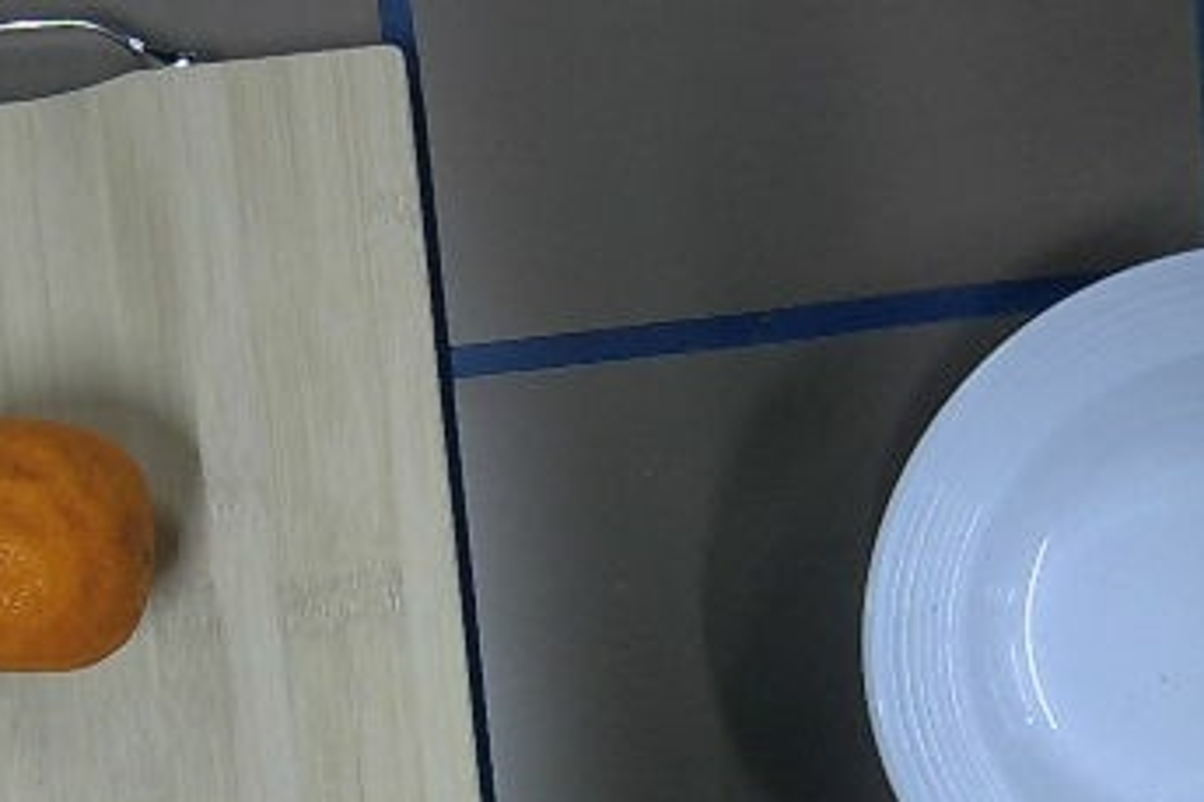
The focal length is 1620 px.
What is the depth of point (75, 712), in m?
0.498
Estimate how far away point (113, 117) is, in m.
0.480
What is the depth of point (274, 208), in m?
0.482
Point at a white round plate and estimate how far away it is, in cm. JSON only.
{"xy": [964, 625], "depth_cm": 47.2}
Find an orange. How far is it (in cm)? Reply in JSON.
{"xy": [12, 548], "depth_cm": 42.9}
